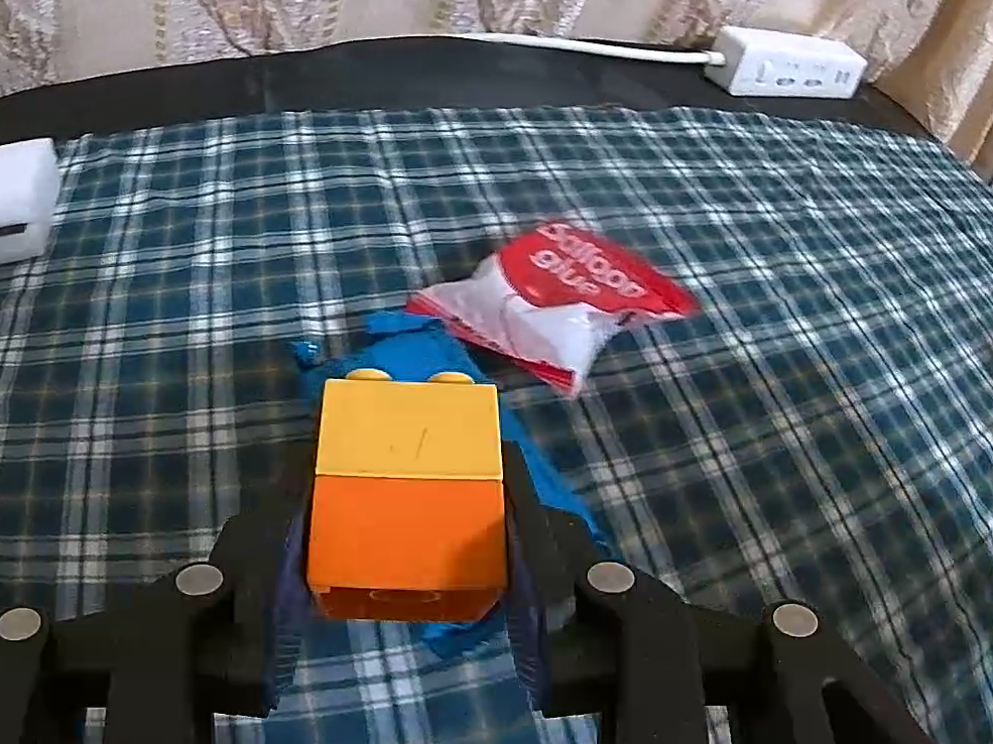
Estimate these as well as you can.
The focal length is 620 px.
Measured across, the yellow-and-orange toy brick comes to 3.1 cm.
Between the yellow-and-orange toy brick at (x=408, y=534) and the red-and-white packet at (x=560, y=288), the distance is 12.2 cm.
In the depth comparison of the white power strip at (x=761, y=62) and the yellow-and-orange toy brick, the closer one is the yellow-and-orange toy brick.
